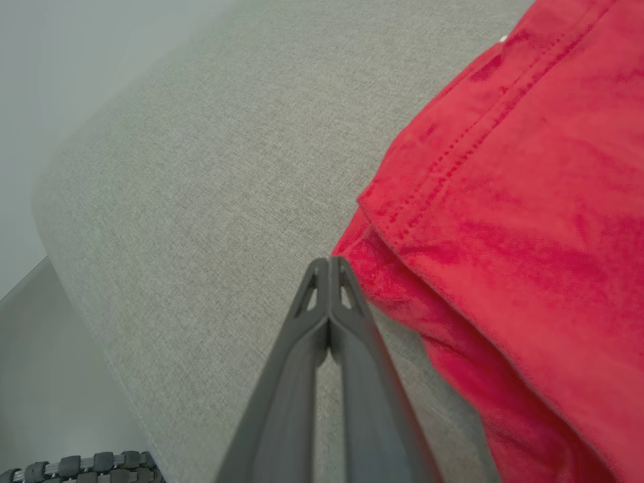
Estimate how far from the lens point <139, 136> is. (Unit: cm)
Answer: about 30.2 centimetres
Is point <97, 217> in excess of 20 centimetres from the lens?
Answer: yes
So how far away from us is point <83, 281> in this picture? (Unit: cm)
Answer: about 24.5 centimetres
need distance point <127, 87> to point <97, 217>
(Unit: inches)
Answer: about 8.1 inches
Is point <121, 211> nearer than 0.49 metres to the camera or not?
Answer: yes
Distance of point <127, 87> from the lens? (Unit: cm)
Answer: about 38.5 centimetres
